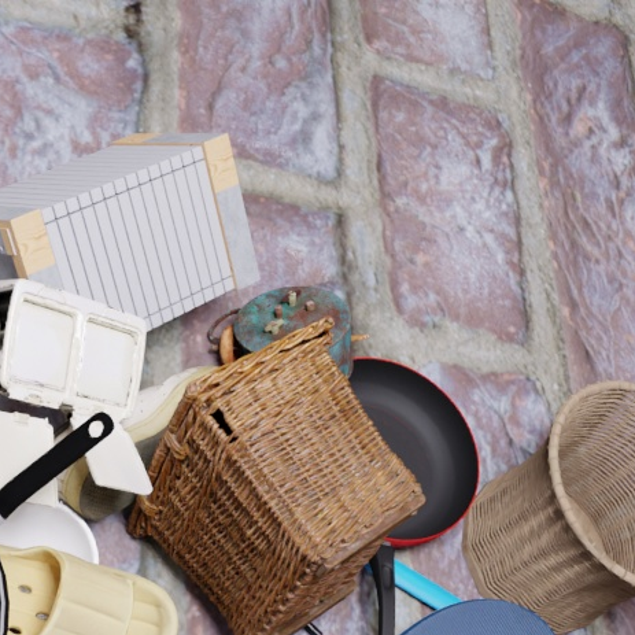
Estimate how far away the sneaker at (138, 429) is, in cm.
118.5
